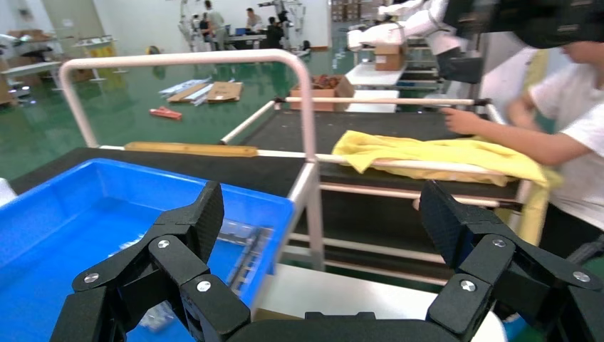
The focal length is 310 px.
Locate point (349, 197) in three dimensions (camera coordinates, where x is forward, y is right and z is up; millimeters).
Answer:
(1499, 225, -112)

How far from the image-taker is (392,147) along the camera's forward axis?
1.099 m

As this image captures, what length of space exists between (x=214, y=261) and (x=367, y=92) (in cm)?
236.0

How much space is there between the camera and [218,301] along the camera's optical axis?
0.082 m

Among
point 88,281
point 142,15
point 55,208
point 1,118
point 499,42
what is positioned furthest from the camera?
point 142,15

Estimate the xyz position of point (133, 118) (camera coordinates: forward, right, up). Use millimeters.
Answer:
(4494, -2466, 816)

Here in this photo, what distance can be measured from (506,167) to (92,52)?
27.772 ft

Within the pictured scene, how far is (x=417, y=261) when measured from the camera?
4.031ft

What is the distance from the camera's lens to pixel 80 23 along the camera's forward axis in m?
6.558

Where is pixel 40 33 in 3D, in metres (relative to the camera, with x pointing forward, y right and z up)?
(5.924, -5.056, 2.713)

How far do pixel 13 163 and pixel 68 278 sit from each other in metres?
4.112

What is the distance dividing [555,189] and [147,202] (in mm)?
1179

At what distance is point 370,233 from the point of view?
1295 millimetres

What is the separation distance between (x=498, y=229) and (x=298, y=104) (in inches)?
66.45

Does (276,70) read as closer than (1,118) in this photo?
No

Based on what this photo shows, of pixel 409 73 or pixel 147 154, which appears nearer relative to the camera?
pixel 147 154

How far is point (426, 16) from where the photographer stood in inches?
57.08

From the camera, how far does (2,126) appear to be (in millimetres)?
4089

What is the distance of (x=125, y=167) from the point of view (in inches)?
19.98

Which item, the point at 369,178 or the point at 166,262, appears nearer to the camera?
the point at 166,262

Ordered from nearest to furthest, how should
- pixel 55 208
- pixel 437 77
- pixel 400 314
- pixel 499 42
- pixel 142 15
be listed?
pixel 55 208, pixel 400 314, pixel 499 42, pixel 437 77, pixel 142 15

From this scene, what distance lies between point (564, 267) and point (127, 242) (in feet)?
1.643

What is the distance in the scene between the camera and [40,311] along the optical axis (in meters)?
0.355
